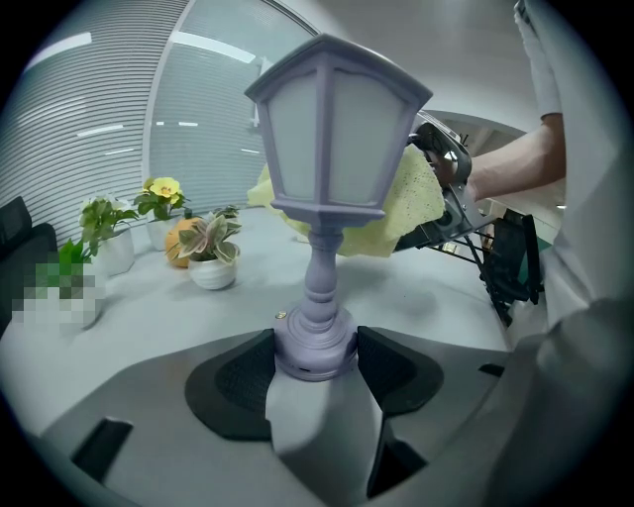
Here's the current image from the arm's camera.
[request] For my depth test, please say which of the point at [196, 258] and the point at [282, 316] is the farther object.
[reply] the point at [196, 258]
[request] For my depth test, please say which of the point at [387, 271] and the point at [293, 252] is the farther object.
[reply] the point at [293, 252]
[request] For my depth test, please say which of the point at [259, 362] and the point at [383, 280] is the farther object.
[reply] the point at [383, 280]
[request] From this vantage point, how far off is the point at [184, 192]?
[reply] 20.9 inches
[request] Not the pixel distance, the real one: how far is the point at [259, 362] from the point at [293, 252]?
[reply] 9.3 inches
